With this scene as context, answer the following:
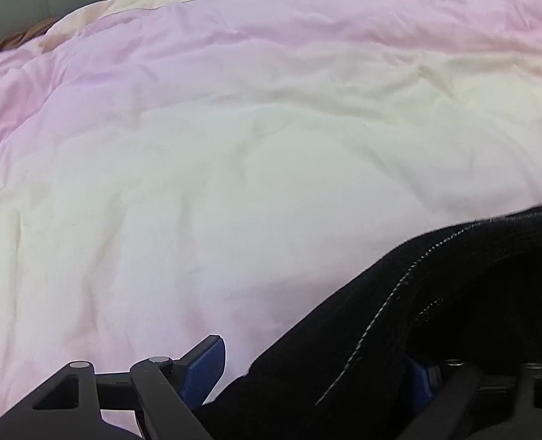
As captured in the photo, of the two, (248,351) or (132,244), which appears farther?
(132,244)

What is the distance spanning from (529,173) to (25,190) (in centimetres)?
44.8

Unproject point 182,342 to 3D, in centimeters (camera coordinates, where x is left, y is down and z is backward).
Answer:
(5.1, 6.8, -19.5)

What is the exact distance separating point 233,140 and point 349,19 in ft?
0.736

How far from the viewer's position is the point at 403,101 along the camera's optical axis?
1.027 ft

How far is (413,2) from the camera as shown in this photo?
421 millimetres

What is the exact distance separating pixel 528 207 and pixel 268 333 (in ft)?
0.736

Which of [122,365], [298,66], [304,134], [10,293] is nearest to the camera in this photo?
[122,365]

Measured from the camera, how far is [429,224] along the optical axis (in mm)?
235

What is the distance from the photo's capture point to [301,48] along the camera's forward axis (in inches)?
13.91

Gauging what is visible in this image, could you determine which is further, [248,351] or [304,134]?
[304,134]

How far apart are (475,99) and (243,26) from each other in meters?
0.262

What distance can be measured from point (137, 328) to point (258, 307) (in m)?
0.074

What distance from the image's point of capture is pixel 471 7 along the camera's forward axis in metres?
0.403

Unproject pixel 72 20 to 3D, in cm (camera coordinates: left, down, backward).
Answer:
(34.7, -35.0, -49.6)

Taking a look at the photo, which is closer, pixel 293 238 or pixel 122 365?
pixel 122 365

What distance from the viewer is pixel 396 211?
0.795ft

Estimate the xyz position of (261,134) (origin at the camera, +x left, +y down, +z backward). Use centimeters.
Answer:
(0.8, -6.9, -29.0)

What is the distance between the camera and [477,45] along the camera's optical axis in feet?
1.190

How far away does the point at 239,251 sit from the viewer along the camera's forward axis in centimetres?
22.8

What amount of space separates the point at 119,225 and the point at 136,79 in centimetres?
18.5

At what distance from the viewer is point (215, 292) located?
0.697ft

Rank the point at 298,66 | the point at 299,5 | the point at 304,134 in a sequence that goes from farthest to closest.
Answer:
the point at 299,5 > the point at 298,66 > the point at 304,134
